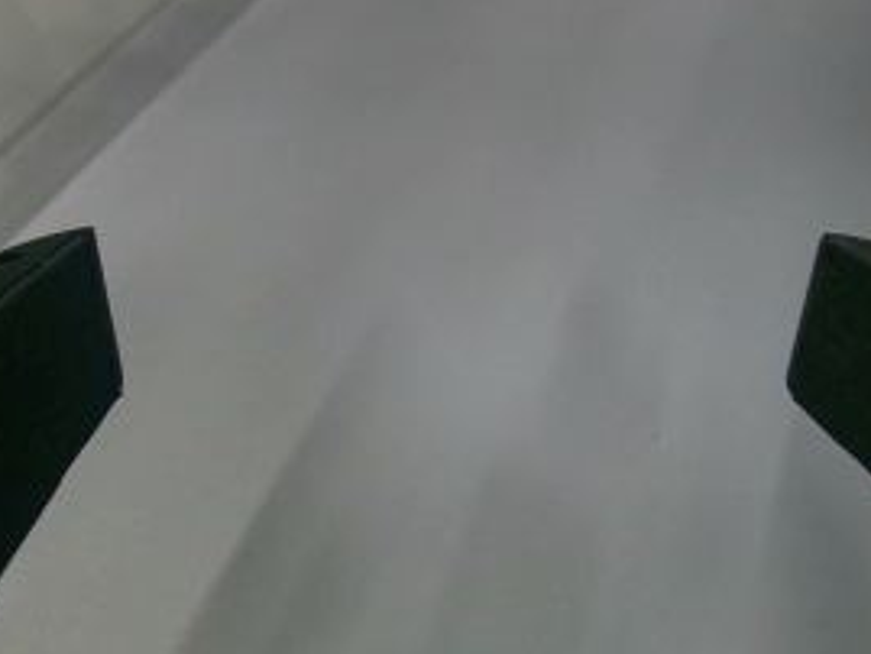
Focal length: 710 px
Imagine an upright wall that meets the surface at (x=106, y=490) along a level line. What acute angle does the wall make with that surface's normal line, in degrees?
0 deg.
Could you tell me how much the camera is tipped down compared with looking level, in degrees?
61 deg.
